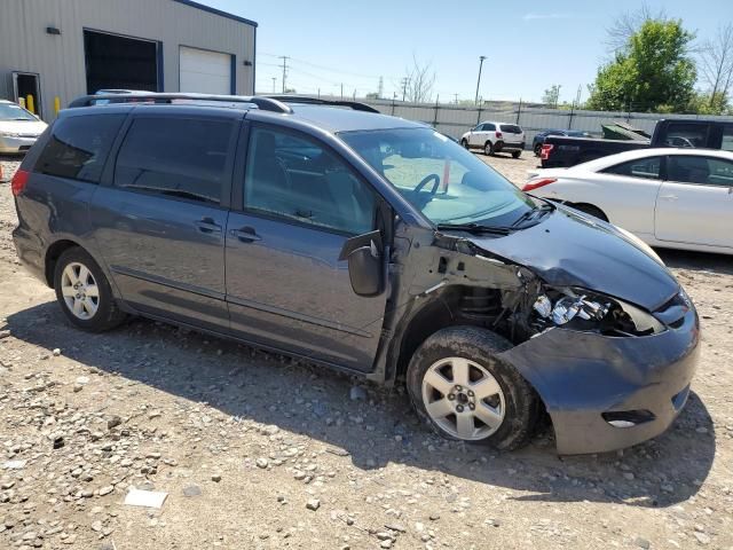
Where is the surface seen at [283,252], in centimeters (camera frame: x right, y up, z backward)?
(-49, 13, -341)

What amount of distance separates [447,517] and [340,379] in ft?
4.59

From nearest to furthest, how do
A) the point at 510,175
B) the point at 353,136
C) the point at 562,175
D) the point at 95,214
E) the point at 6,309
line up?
the point at 353,136, the point at 95,214, the point at 6,309, the point at 562,175, the point at 510,175

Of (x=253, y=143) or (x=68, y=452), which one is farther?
(x=253, y=143)

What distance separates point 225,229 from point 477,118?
37.4m

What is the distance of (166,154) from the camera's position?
3941mm

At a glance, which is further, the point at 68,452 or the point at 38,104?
the point at 38,104

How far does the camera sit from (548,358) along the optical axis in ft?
9.31

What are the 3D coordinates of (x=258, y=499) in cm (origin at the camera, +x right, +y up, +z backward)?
(-51, -106, -273)

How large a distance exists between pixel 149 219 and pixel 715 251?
649 centimetres

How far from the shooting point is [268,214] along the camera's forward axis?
11.5 feet

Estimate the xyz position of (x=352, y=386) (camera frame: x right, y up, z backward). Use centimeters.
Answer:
(-9, -73, -378)

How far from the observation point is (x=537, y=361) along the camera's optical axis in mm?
2852

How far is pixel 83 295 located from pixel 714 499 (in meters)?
4.29

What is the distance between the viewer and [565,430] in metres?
2.83

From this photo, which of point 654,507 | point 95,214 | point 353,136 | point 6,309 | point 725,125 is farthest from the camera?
point 725,125

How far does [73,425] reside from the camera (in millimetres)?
3266

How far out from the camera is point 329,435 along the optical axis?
10.7 feet

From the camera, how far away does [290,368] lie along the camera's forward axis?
4008 millimetres

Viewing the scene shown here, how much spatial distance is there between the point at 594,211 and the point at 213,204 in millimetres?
5434

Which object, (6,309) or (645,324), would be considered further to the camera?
(6,309)

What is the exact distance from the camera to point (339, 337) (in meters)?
3.37

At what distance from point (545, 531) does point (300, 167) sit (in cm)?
233
